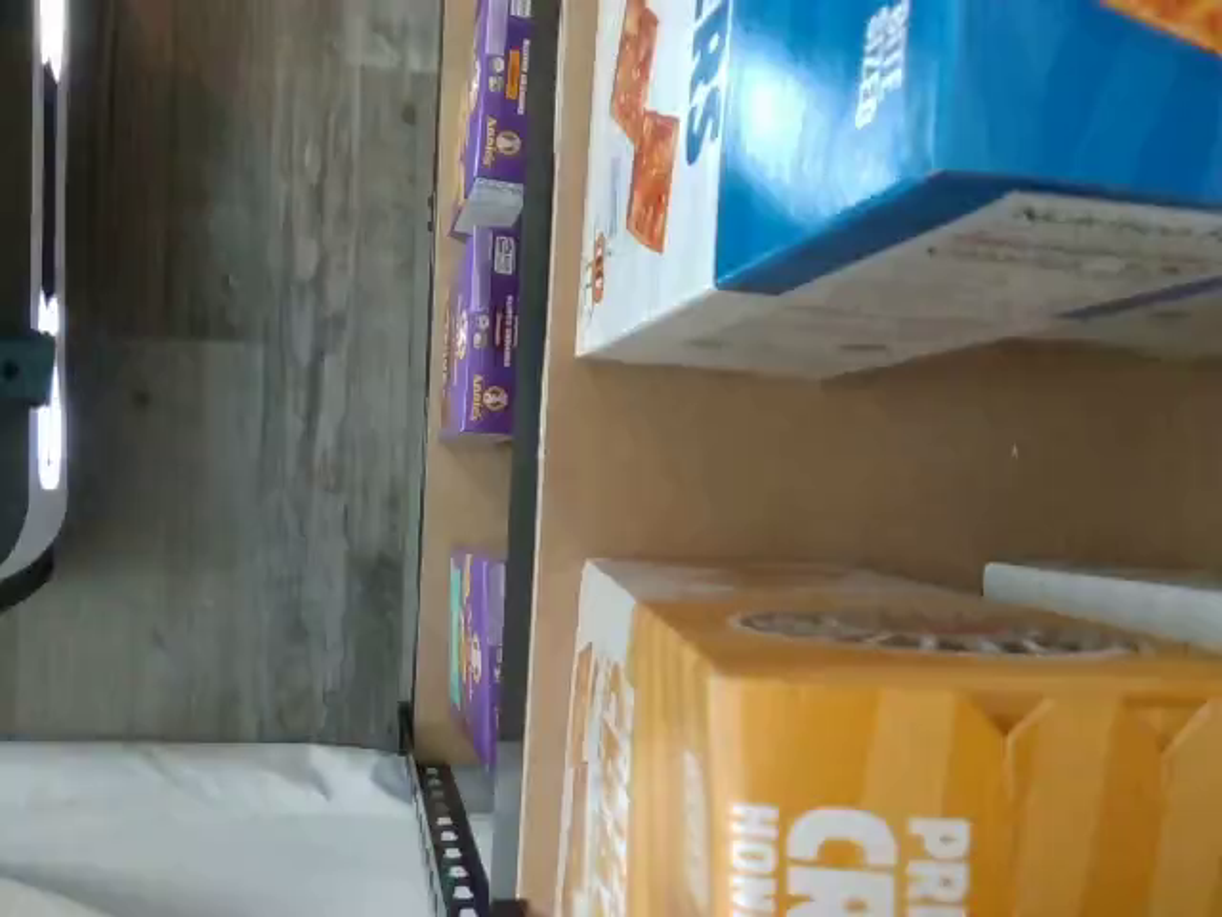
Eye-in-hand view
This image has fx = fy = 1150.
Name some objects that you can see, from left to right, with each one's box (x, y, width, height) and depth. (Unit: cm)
purple box: [441, 229, 78, 210], 77.2 cm
purple box: [451, 0, 80, 237], 77.3 cm
purple box: [451, 550, 55, 220], 81.3 cm
blue cracker box: [577, 0, 645, 376], 15.6 cm
white box: [983, 562, 239, 89], 26.2 cm

